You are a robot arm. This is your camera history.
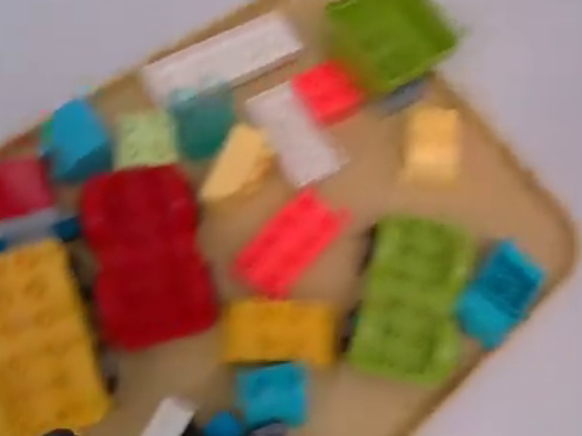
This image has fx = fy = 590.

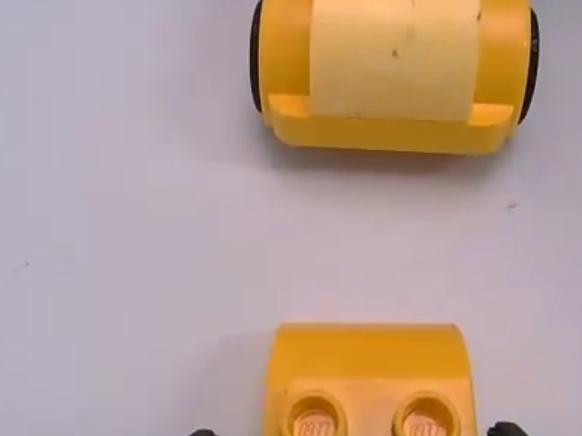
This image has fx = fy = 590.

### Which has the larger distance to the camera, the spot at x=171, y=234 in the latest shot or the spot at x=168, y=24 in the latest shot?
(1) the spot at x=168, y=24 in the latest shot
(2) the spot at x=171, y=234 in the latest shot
1

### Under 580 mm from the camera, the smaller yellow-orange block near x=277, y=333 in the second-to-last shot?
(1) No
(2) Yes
2

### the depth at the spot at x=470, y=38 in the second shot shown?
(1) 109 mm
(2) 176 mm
1

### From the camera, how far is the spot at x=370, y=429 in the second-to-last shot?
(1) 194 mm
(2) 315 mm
2

